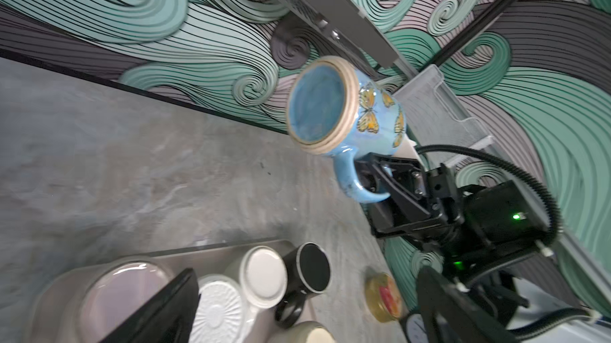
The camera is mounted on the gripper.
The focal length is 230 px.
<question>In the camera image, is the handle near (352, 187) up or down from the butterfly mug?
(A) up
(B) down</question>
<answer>(B)</answer>
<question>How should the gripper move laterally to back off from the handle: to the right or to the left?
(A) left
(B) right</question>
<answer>(A)</answer>
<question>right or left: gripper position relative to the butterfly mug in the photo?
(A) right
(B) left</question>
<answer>(B)</answer>
